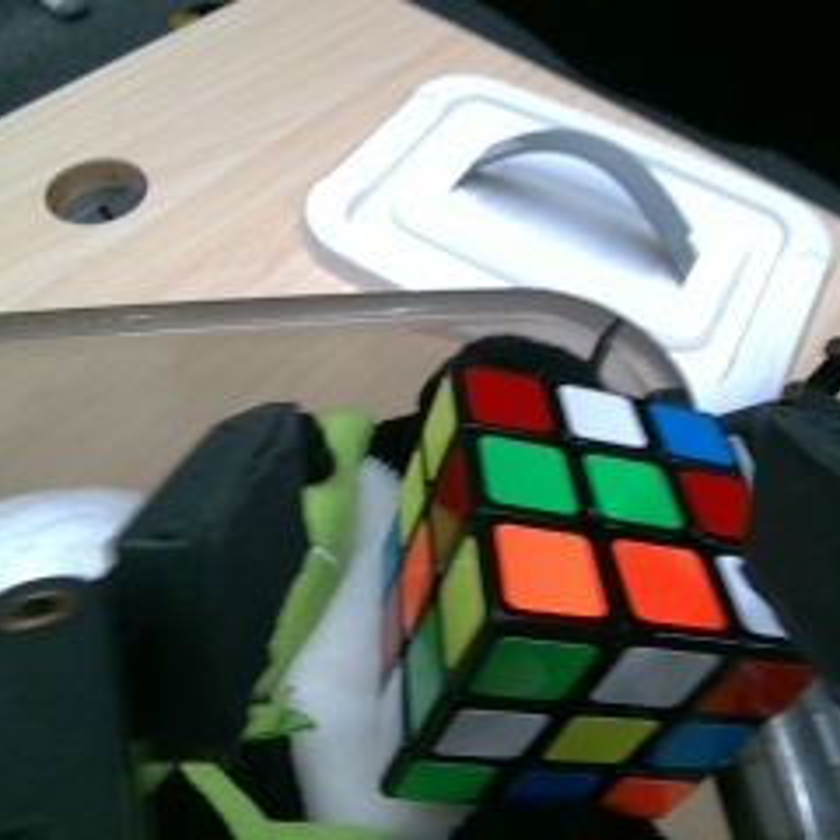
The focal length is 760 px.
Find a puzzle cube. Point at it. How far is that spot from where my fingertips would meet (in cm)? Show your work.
Where the fingertips would meet: pixel (529, 434), depth ≈ 11.2 cm
Puzzle cube: pixel (593, 666), depth ≈ 11.7 cm
Ahead = object depth - fingertip depth = 11.7 - 11.2 = 0.5 cm
Right of the fingertips ≈ 1.0 cm
Down from the fingertips ≈ 3.6 cm
Distance = √(ahead² + right² + down²) = √(0.5² + 1.0² + 3.6²) = 3.8 cm
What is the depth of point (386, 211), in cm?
38.1
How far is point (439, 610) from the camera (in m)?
0.129
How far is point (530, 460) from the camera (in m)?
0.136
